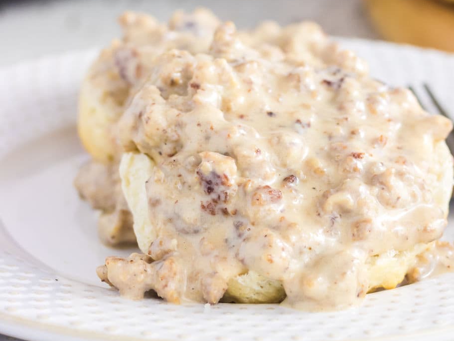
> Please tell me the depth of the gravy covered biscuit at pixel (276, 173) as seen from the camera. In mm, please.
332 mm.
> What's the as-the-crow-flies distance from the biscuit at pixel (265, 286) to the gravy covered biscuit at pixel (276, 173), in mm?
24 mm.
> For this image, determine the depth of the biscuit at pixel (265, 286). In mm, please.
324 mm.
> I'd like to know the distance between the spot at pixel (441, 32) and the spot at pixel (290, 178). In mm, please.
181 mm.
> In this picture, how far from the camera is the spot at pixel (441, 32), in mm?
504 mm.
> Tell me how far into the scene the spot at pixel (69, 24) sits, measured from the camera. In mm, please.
544 mm.
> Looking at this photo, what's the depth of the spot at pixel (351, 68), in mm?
369 mm.
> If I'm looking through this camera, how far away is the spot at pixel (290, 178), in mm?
331 mm.
